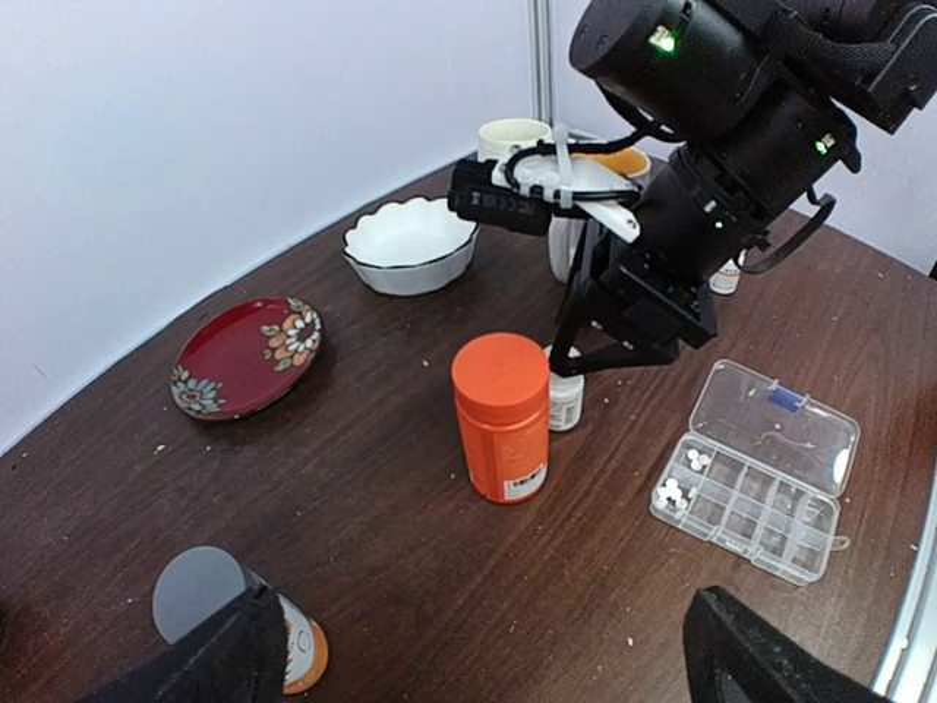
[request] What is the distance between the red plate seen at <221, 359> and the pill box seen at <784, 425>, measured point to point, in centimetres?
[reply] They're about 49.7 centimetres apart.
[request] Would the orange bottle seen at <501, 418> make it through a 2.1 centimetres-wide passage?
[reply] no
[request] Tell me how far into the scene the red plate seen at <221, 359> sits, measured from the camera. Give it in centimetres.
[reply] Somewhere near 43.0 centimetres.
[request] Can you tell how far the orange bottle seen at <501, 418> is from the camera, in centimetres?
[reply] Estimated at 24.7 centimetres.
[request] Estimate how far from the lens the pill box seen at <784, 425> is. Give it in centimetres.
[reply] It's about 33.2 centimetres away.
